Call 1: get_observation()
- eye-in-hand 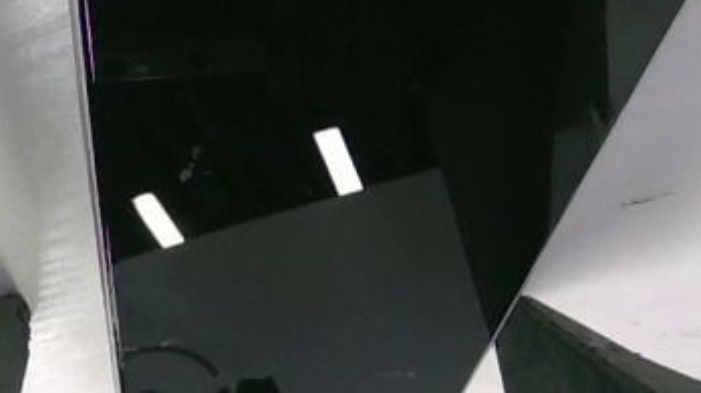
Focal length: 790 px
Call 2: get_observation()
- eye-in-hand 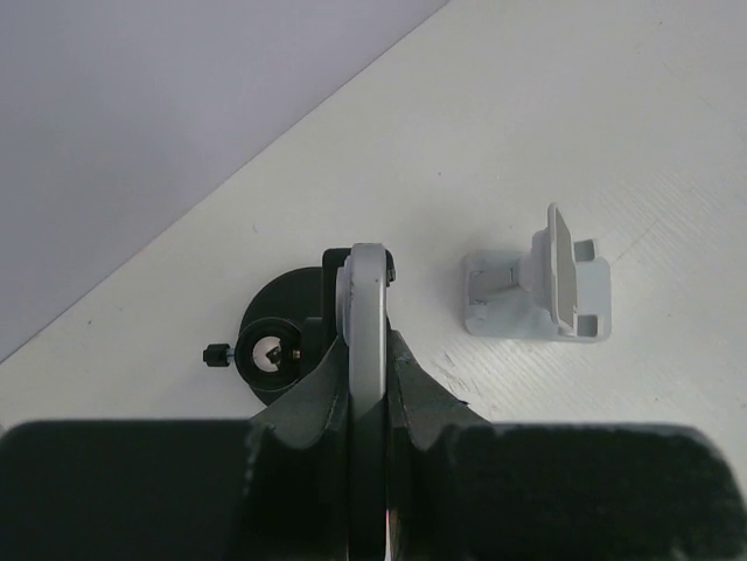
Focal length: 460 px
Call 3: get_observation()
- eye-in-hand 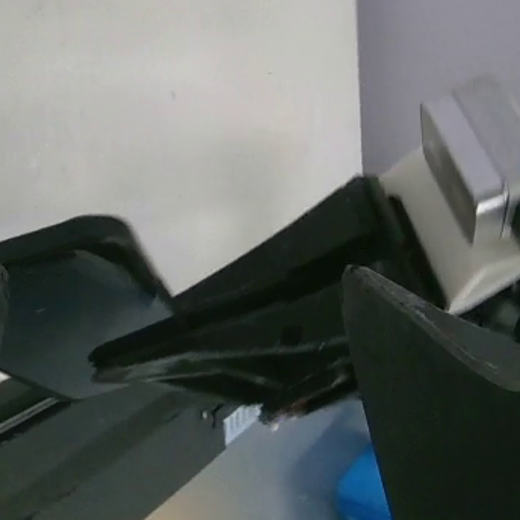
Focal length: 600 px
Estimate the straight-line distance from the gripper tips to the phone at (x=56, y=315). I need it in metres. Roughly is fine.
Distance from the claw tips to the phone at (x=56, y=315) is estimated at 0.06 m.
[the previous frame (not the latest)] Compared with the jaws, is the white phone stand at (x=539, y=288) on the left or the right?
With the gripper as reference, the white phone stand at (x=539, y=288) sits to the right.
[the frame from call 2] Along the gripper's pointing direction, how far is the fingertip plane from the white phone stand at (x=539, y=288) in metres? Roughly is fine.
The along-axis distance from the fingertips to the white phone stand at (x=539, y=288) works out to 0.08 m.
